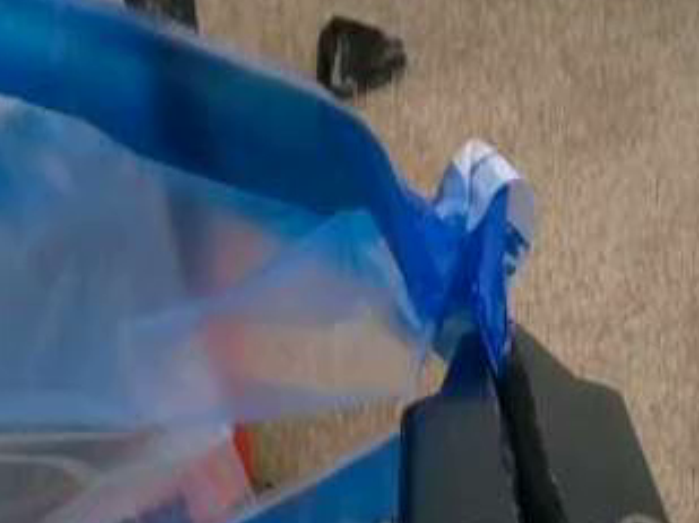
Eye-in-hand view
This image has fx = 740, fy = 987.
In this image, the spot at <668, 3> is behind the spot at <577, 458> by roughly 414 millimeters.
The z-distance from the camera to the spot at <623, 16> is 511 millimeters.
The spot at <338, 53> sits 508 millimeters from the camera.
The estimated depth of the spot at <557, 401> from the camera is 112 millimeters.
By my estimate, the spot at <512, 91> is 486 millimeters from the camera.
